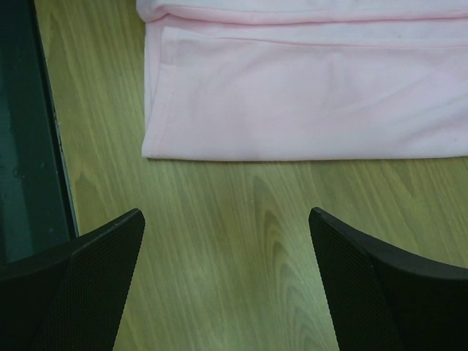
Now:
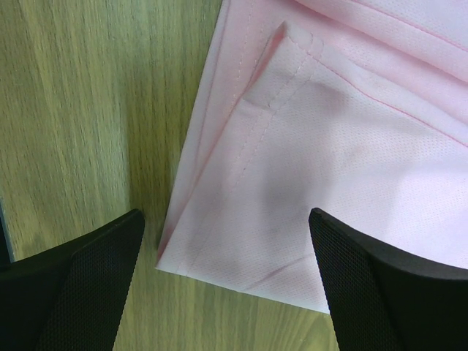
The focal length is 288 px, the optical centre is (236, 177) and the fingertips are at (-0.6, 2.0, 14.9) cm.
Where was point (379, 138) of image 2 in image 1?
[230, 55]
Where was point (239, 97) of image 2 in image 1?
[159, 62]
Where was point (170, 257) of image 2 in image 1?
[146, 144]
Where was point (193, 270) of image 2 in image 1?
[161, 148]
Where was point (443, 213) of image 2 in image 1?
[289, 78]
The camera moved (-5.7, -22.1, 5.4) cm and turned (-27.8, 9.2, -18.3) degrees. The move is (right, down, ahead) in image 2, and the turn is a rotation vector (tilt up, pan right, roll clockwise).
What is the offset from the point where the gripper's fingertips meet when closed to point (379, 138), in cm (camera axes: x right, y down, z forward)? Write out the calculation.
In image 1: (230, 55)
Lens distortion: small
With the camera's turn undone = (230, 55) rotated by (27.8, -9.2, 18.3) degrees = (256, -176)
Disparity in y = -176 - 138 = -314 px
Pixels from centre = -176 - 177 = -353 px
Depth = (focal length · move down - pixels from centre · move ahead) / disparity = (288 · (-22.1) - (-353) · 5.4) / (-314) = (-6364.8 - (-1906.2)) / (-314) = -4458.6 / (-314) = 14.2 cm
Right of the camera ≈ 7.2 cm
Down from the camera ≈ -1.9 cm
Offset = (right, down, depth) - fingertips = (7.2, -1.9, 14.2) - (-0.6, 2.0, 14.9) = (7.8, -3.9, -0.7) cm
Would the fingertips close on that exact spot? no
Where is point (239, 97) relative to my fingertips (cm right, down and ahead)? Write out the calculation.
In image 1: (159, 62)
Lens distortion: small
With the camera's turn undone = (159, 62) rotated by (27.8, -9.2, 18.3) degrees = (150, -221)
Disparity in y = -221 - 97 = -318 px
Pixels from centre = -221 - 177 = -398 px
Depth = (focal length · move down - pixels from centre · move ahead) / disparity = (288 · (-22.1) - (-398) · 5.4) / (-318) = (-6364.8 - (-2149.2)) / (-318) = -4215.6 / (-318) = 13.3 cm
Right of the camera = (x - centre x) · depth / focal length = (239 - 236) · 13.3 / 288 = 0.1 cm
Down from the camera = (y - centre y) · depth / focal length = (97 - 177) · 13.3 / 288 = -3.7 cm
Offset = (right, down, depth) - fingertips = (0.1, -3.7, 13.3) - (-0.6, 2.0, 14.9) = (0.7, -5.7, -1.6) cm
Would the fingertips close on that exact spot? no
